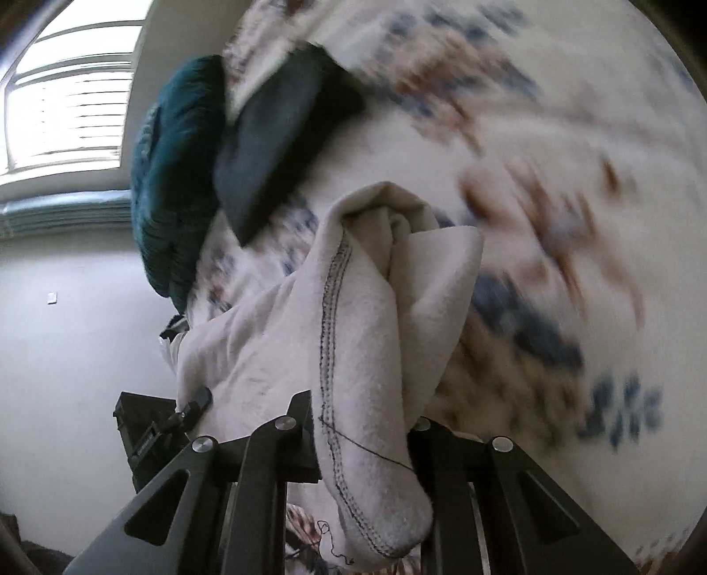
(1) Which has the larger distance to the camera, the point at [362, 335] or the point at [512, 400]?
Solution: The point at [512, 400].
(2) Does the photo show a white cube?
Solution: No.
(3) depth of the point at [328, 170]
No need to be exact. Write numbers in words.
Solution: Thirteen inches.
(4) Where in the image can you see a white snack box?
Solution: No white snack box in view.
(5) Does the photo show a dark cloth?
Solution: Yes.
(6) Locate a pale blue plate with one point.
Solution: Not in frame.
